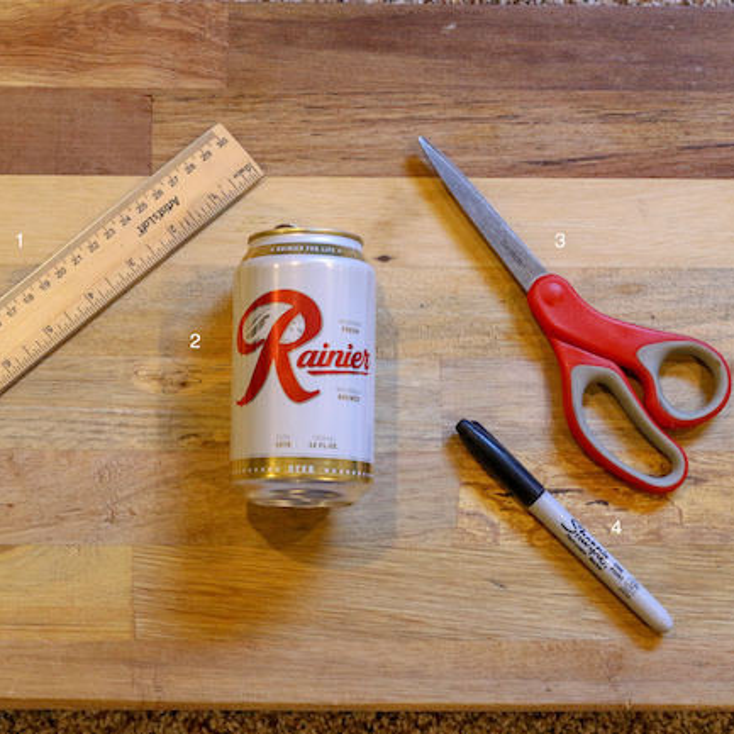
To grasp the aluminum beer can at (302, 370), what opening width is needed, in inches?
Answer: That'd be about 2.4in.
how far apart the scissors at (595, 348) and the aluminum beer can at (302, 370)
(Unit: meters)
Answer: Close to 0.147m.
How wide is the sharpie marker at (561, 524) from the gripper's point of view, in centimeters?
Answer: About 1.2cm across.
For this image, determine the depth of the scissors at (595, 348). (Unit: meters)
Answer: 0.612m.
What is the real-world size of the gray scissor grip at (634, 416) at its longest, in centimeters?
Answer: 7.2cm end to end.
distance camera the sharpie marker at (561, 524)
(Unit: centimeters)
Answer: 60.0cm, roughly.
